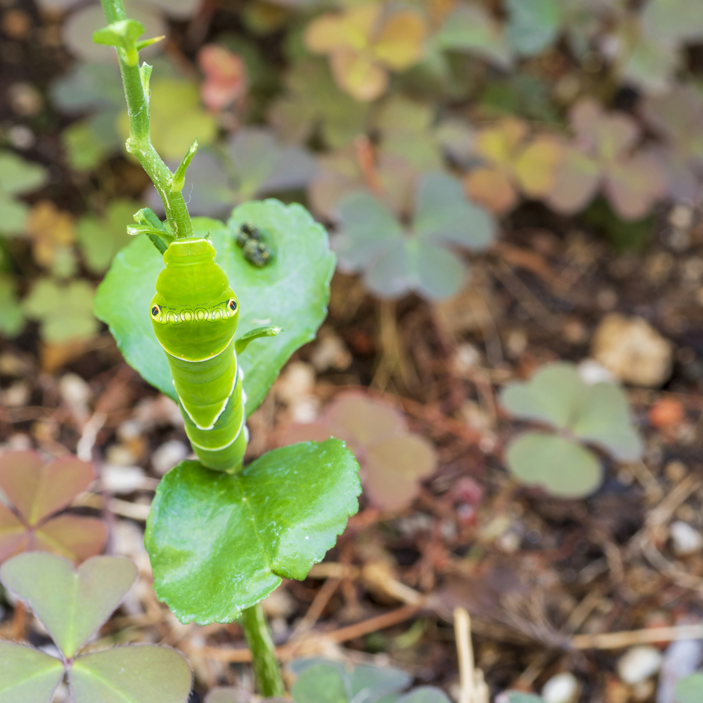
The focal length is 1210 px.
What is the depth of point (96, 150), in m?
0.221
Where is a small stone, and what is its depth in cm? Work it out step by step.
Position in the image: (632, 351)
Endpoints: (598, 325), (669, 377)
Size in pixels = √((669 - 598)² + (377 - 325)²) = 88 px
Actual size ≈ 1.5 cm
Distance = focal length × actual size / size in pixels = 1210 × 1.5 / 88 = 20.6 cm
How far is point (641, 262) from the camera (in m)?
0.227
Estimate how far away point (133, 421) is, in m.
0.198
